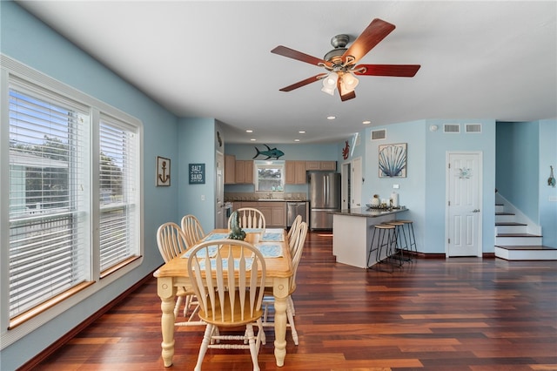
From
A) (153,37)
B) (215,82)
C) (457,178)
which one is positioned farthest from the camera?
(457,178)

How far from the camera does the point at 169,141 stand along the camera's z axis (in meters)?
4.20

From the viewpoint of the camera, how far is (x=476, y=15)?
1.74m

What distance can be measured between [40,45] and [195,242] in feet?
6.77

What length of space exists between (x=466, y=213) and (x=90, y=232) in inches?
226

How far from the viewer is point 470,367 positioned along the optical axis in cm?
185

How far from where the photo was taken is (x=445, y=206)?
4.71m

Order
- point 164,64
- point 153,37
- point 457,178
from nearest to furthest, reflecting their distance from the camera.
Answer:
point 153,37 → point 164,64 → point 457,178

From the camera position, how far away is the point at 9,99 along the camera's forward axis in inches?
64.4

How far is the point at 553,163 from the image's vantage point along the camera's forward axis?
4633mm

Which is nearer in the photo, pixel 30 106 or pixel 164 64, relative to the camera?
pixel 30 106

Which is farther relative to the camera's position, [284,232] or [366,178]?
[366,178]

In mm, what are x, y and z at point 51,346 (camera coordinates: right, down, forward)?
(-1733, 1228, 1943)

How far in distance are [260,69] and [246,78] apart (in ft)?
0.96

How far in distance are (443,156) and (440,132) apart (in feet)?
1.44

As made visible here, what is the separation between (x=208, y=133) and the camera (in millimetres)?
4559

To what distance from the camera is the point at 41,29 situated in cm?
186

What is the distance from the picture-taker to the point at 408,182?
16.1 ft

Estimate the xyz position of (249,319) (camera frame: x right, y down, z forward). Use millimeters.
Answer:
(-193, 885, 1685)

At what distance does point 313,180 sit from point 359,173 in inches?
69.1

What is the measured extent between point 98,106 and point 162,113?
1.50m

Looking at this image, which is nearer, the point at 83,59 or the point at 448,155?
the point at 83,59

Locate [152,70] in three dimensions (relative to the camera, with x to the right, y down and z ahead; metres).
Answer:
(-1.30, -1.19, 2.62)
